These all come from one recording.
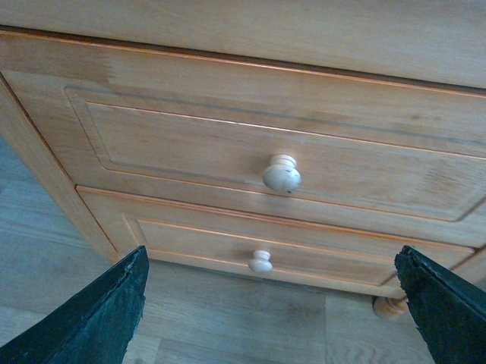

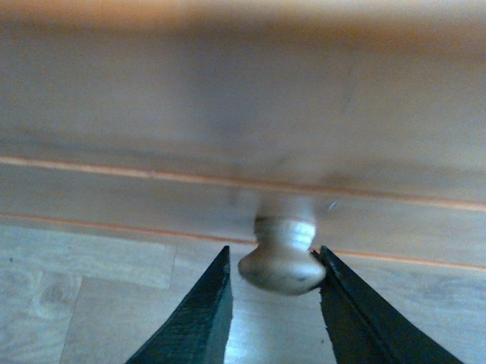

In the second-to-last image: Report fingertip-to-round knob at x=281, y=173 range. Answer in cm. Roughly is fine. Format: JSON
{"answer_cm": 10}
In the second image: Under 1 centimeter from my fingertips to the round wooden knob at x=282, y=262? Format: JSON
{"answer": false}
